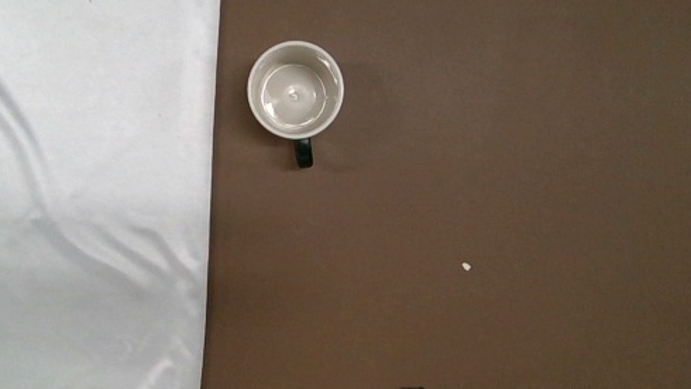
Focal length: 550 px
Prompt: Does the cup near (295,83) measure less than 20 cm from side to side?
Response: yes

